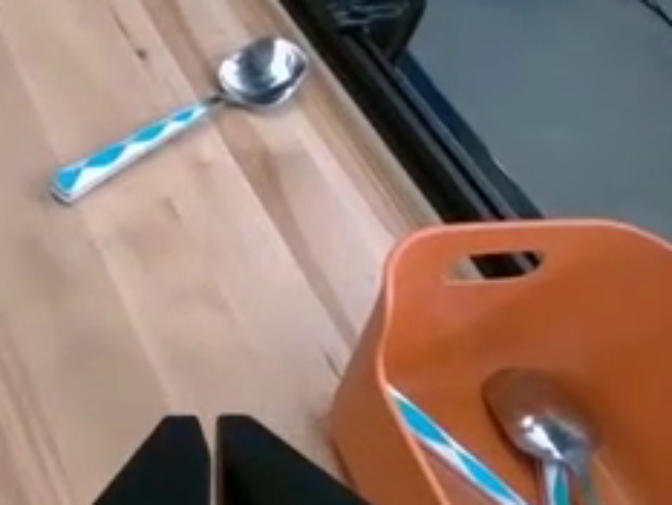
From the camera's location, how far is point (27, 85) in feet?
1.376

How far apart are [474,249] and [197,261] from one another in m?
0.112

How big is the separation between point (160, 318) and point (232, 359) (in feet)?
0.105

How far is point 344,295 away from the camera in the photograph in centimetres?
41.5

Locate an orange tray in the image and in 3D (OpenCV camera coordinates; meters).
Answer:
(624, 425), at (0.111, 0.069, 0.401)

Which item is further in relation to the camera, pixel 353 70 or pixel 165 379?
pixel 353 70

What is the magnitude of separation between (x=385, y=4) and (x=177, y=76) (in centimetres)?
14.5

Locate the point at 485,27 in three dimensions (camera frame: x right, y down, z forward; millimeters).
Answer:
(390, -616, 2755)

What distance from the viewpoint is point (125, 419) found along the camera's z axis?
0.320 m

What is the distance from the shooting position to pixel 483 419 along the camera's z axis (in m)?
0.394

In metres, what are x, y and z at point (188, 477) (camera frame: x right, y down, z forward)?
(-0.013, 0.020, 0.083)

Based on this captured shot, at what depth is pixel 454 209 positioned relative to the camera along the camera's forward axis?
0.481m

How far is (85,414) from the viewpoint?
31.4cm

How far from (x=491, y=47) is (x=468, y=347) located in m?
2.372

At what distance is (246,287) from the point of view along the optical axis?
0.391 meters

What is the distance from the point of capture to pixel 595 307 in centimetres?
39.7

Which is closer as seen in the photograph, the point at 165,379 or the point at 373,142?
the point at 165,379

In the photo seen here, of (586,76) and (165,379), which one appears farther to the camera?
(586,76)
